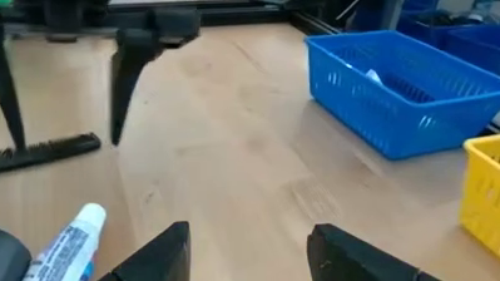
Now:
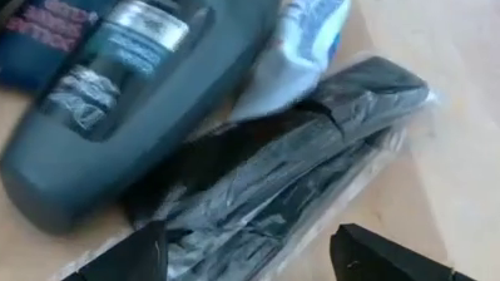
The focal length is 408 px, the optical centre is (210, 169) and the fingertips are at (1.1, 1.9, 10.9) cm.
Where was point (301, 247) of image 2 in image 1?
out of view
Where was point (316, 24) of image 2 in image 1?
[56, 278]
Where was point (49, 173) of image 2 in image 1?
out of view
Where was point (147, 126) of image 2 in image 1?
out of view
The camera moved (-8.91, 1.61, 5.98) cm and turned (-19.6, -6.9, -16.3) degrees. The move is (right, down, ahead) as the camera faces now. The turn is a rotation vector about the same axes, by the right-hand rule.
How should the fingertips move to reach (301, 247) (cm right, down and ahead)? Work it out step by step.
Same point in image 1: out of view, so can't triangulate
Depth by eye ~ 12.3 cm
Right of the camera = (x - centre x) * depth / focal length = (301 - 210) * 12.3 / 408 = 2.7 cm
Down from the camera = (y - centre y) * depth / focal length = (247 - 169) * 12.3 / 408 = 2.4 cm
Offset = (right, down, depth) - fingertips = (2.7, 2.4, 12.3) - (1.1, 1.9, 10.9) = (1.6, 0.5, 1.4) cm
Is that point where the fingertips would close? maybe
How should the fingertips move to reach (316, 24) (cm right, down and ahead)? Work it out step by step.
Same point in image 1: (56, 278)
Lens distortion: small
Without the rotation = (56, 278) rotated by (19.6, 6.9, 16.3) degrees = (108, 98)
Disparity in x = 108 - 316 = -208 px
Pixels from centre = 108 - 210 = -102 px
Depth = (focal length * move right - pixels from centre * move ahead) / disparity = (408 * (-8.91) - (-102) * 5.98) / (-208) = (-3635.28 - (-609.96)) / (-208) = -3025.32 / (-208) = 14.5 cm
Right of the camera = (x - centre x) * depth / focal length = (316 - 210) * 14.5 / 408 = 3.8 cm
Down from the camera = (y - centre y) * depth / focal length = (24 - 169) * 14.5 / 408 = -5.2 cm
Offset = (right, down, depth) - fingertips = (3.8, -5.2, 14.5) - (1.1, 1.9, 10.9) = (2.7, -7.1, 3.6) cm
Is that point where the fingertips would close? no
